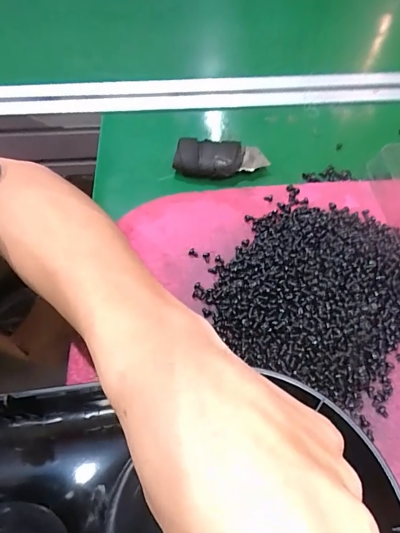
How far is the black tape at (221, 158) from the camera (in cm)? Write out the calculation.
Edges: (173, 156), (270, 164)
Real size ≈ 7.5 cm
Size in the image = √((270 - 173)² + (164 - 156)²) = 97 px
Focal length ≈ 380 px
Distance from the camera = focal length × real size / size in the image = 380 × 7.5 / 97 = 29.4 cm
